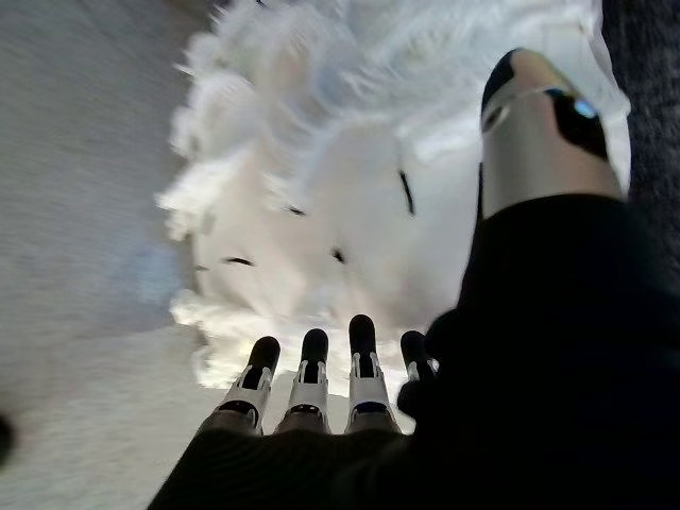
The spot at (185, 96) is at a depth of 14.0 in.
